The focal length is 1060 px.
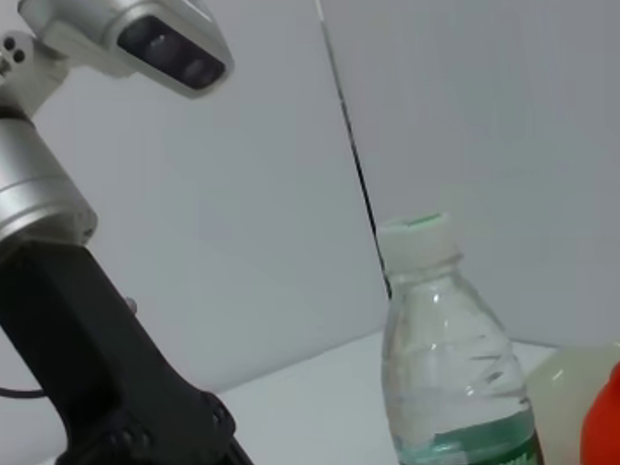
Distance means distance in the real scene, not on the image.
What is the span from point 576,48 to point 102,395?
0.460 m

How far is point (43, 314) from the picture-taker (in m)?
0.386

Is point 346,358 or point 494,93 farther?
point 346,358

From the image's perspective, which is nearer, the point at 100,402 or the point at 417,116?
the point at 100,402

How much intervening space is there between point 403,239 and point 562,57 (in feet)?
1.176

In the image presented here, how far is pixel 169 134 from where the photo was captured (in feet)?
3.108

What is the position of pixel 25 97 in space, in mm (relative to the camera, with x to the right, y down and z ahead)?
(-110, -52, 418)

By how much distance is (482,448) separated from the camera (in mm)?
421

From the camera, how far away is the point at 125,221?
3.064 ft

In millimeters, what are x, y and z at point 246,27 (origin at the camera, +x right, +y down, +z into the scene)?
(-58, -188, 973)

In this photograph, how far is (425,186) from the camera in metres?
0.932

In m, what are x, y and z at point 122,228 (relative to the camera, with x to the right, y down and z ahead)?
(-0.163, -0.003, 0.933)

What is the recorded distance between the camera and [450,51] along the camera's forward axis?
84.3 cm

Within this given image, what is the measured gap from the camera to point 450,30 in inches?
32.88

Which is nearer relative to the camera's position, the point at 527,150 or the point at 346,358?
the point at 527,150

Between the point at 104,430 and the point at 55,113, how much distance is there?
1.910ft

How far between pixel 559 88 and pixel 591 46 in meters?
0.047

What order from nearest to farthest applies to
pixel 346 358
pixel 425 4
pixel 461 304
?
pixel 461 304, pixel 425 4, pixel 346 358

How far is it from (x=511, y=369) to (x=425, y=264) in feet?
0.185

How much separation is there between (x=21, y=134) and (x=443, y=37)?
50.3 cm

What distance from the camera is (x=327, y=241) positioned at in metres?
1.011

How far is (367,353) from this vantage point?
967mm

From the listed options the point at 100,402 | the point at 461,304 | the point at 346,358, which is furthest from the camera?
the point at 346,358
